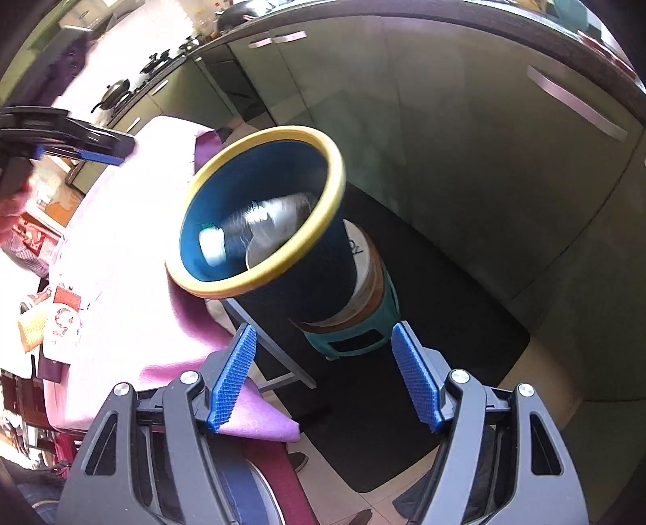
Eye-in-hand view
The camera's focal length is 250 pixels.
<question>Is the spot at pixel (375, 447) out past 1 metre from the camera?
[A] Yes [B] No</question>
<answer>B</answer>
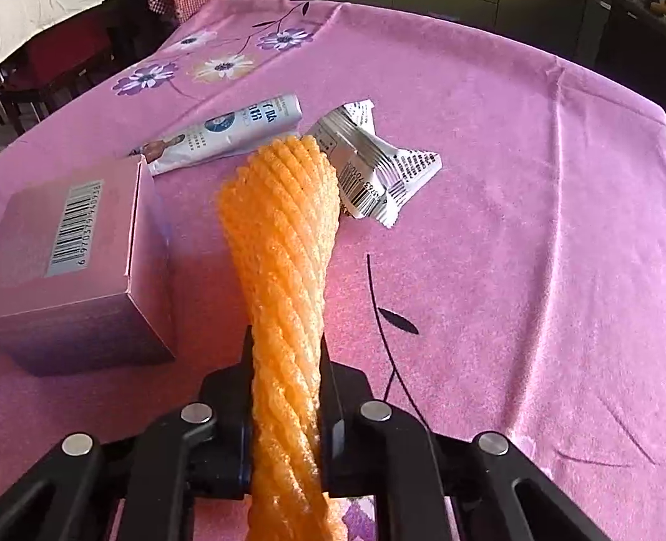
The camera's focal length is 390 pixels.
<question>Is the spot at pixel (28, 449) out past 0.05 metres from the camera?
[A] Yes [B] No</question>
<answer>A</answer>
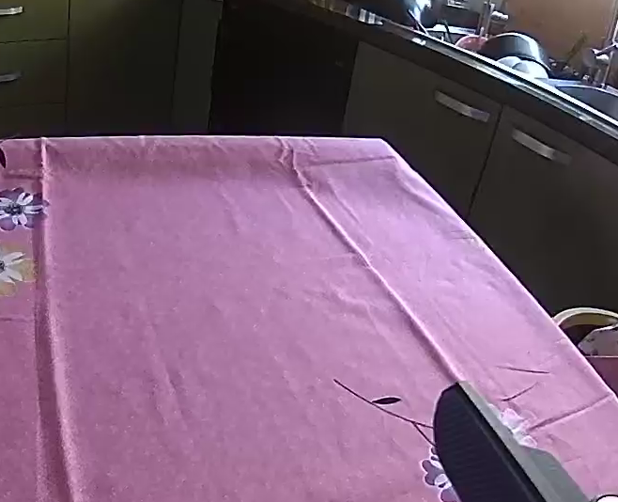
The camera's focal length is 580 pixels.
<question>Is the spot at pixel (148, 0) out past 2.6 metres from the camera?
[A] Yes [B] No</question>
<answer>B</answer>
